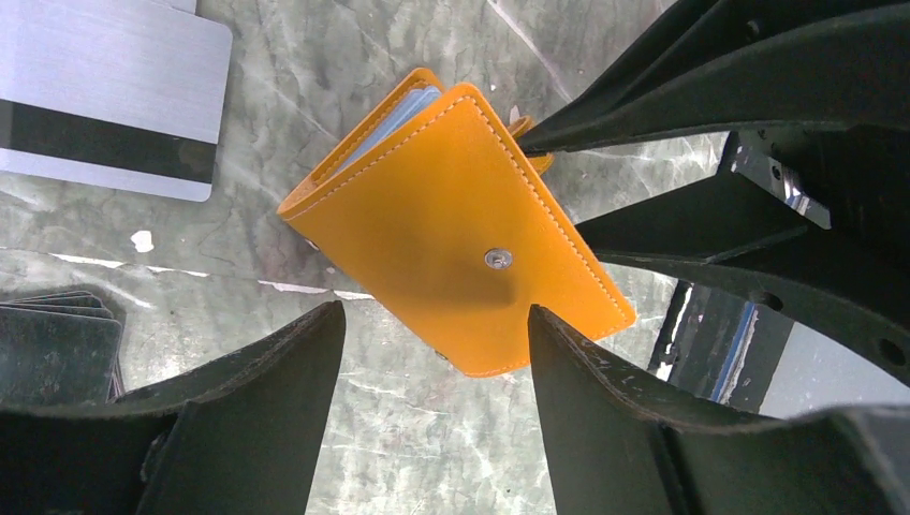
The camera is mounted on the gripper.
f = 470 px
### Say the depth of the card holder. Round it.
About 14 centimeters

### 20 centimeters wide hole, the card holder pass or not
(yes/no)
Yes

